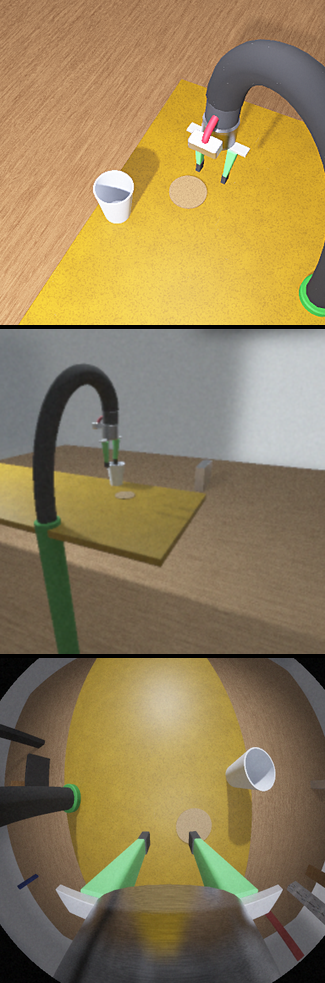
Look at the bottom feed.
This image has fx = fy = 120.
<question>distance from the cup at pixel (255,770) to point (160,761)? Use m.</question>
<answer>0.242 metres</answer>
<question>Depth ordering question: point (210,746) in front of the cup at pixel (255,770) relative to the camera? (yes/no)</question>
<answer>No</answer>
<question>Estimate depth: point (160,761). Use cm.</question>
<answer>28.8 centimetres</answer>
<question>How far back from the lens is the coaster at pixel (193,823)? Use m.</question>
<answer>0.307 metres</answer>
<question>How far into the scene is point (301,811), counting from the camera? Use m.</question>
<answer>1.042 metres</answer>
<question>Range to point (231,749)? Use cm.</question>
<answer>26.9 centimetres</answer>
